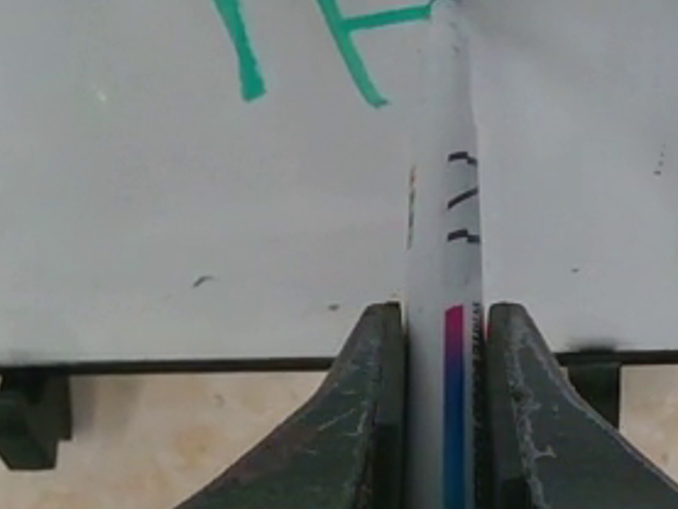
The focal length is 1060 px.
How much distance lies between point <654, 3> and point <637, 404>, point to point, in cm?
~14.5 cm
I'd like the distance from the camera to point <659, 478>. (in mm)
~84 mm
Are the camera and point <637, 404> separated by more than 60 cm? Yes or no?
No
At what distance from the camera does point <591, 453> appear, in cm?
~8.9 cm
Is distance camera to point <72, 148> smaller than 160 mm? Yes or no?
No
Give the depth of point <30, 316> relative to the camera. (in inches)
~10.8 in
